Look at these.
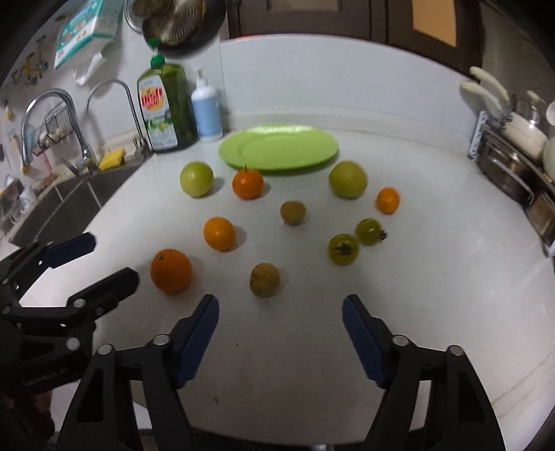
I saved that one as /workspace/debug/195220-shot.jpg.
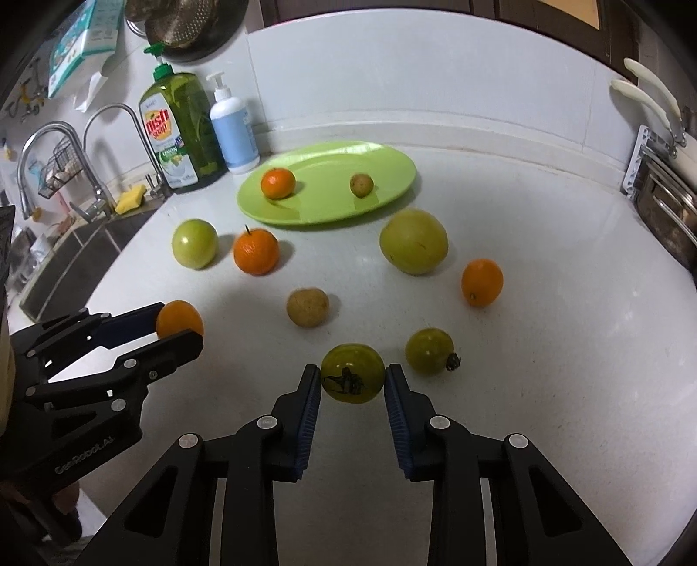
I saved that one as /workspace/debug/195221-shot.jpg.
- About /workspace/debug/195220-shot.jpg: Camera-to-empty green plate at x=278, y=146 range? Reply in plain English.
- The range from the camera to the empty green plate at x=278, y=146 is 0.386 m.
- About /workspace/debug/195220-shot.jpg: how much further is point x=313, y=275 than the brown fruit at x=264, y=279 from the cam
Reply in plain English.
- Along the optical axis, point x=313, y=275 is offset behind the brown fruit at x=264, y=279 by 0.027 m.
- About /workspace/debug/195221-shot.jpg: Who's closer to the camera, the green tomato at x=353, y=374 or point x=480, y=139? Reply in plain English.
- Comparing the green tomato at x=353, y=374 with point x=480, y=139, the nearer to the camera is the green tomato at x=353, y=374.
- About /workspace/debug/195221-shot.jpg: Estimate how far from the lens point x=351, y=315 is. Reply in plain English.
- From where the picture was taken, point x=351, y=315 is about 0.190 m away.
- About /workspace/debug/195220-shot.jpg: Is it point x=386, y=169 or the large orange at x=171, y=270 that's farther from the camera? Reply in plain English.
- Between point x=386, y=169 and the large orange at x=171, y=270, the one lying at greater depth is point x=386, y=169.
